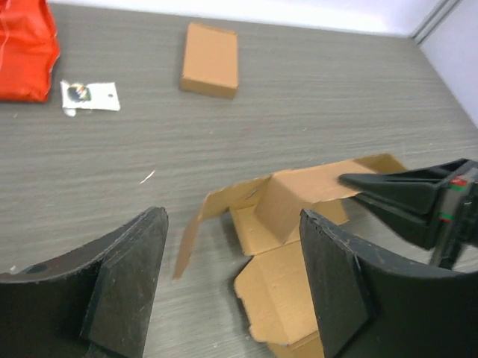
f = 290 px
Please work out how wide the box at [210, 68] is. Something like 8.2 centimetres.
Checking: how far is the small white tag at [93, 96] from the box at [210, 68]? 16.8 centimetres or so.
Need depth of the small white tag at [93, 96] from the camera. Roughly 38.7 centimetres.
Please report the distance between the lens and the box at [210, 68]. It's 43.8 centimetres away.
